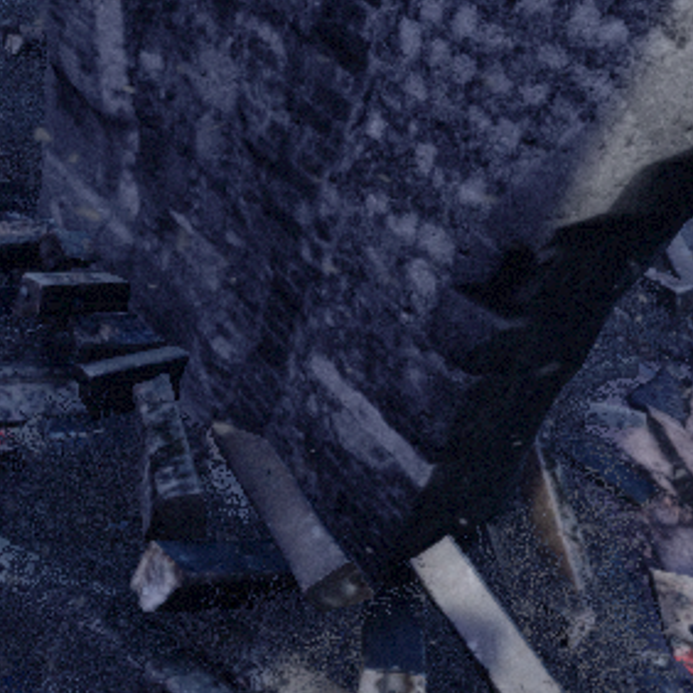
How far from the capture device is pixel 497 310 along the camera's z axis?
2469 mm

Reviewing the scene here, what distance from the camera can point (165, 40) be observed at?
360 cm

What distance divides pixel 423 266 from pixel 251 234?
106 centimetres

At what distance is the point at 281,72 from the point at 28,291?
1734 millimetres

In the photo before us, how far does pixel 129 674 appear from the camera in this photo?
2.57 meters

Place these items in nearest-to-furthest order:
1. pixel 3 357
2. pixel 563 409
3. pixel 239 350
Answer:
1. pixel 239 350
2. pixel 3 357
3. pixel 563 409

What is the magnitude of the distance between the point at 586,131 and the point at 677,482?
131 inches

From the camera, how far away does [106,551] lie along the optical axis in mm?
3098

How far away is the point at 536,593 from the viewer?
3.53 m

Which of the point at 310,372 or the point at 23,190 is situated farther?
the point at 23,190

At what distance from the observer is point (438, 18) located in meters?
2.42

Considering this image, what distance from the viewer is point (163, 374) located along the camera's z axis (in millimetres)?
3864

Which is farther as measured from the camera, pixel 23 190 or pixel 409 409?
pixel 23 190

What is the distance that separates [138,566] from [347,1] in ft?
6.74

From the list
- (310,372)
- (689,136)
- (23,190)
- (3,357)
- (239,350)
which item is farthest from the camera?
(23,190)

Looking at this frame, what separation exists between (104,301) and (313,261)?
156cm

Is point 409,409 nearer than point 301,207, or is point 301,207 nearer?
point 409,409

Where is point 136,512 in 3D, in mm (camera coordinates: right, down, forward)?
(-926, 741, 3368)

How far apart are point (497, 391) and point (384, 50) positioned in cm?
117

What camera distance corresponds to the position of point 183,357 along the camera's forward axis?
3.92 metres

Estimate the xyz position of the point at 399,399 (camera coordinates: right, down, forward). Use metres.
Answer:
(0.19, 0.21, 2.85)

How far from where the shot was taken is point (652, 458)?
16.1 feet

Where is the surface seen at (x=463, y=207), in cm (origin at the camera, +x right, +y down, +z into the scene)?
(35, -41, 245)
